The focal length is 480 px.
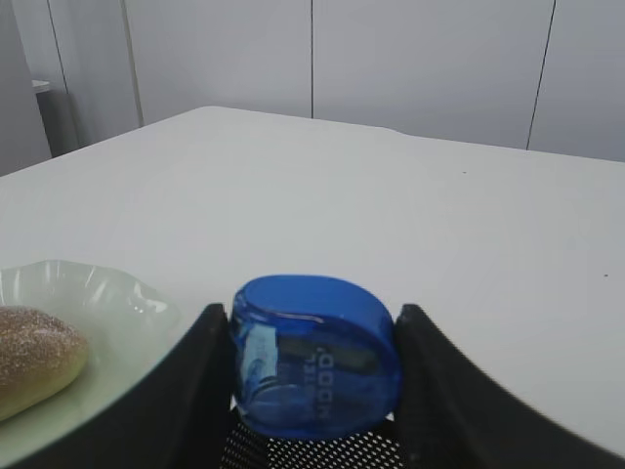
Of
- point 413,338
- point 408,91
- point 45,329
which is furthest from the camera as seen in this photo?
point 408,91

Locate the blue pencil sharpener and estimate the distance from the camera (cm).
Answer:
[314,357], 10.3 cm

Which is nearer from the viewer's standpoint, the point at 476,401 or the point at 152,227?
the point at 476,401

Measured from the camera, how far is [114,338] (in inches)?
13.17

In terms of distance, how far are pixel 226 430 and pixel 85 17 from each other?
1282 mm

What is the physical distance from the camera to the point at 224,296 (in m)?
0.409

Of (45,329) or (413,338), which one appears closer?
(413,338)

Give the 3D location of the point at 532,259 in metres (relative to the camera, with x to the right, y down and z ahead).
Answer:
(0.206, 0.041, 0.455)

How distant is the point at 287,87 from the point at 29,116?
691 millimetres

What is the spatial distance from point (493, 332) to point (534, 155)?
1.408 ft

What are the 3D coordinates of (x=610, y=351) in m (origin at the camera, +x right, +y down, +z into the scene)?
(0.211, 0.096, 0.343)

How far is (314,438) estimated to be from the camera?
4.36 inches

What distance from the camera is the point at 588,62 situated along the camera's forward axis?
728mm

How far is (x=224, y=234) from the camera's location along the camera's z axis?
0.508 meters

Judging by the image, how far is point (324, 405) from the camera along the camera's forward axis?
0.351 ft

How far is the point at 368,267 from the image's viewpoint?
0.446 m

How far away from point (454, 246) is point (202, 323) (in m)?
0.408

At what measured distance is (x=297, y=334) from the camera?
4.00 inches
